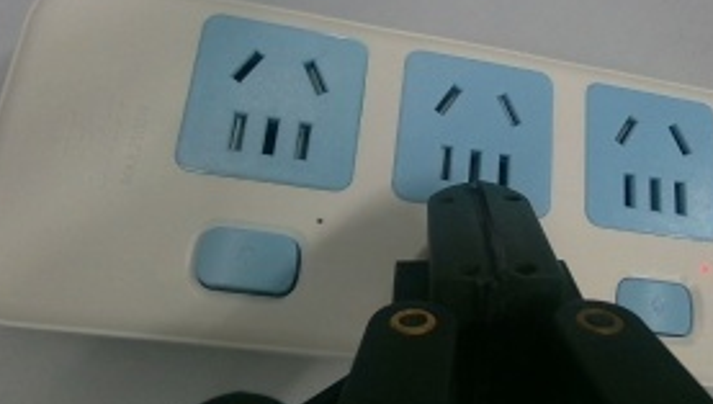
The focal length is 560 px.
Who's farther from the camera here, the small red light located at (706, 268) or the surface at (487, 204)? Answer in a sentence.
Measured from the camera, the farther of the small red light located at (706, 268) and the surface at (487, 204) is the small red light located at (706, 268).
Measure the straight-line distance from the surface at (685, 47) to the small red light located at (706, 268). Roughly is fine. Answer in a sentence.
The Euclidean distance from the surface at (685, 47) to the small red light located at (706, 268) measures 8cm.
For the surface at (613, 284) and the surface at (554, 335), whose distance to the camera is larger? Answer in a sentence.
Of the surface at (613, 284) and the surface at (554, 335), the one sitting further away is the surface at (613, 284).
